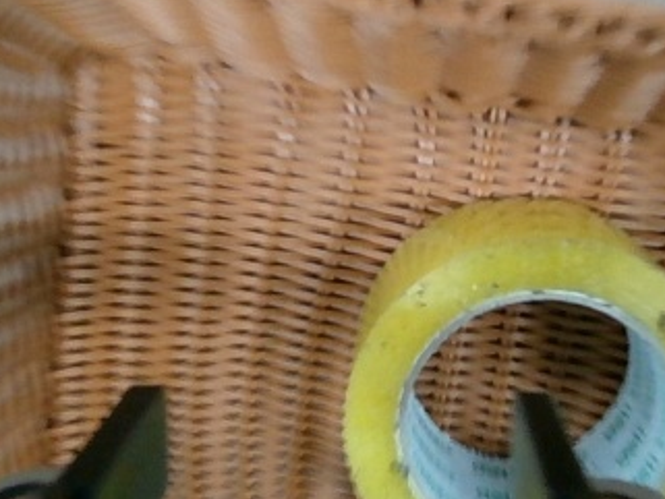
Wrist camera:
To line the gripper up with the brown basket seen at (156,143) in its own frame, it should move 6.9 cm left and 5.4 cm up.
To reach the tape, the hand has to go right.
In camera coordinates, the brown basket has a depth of 27.3 cm.
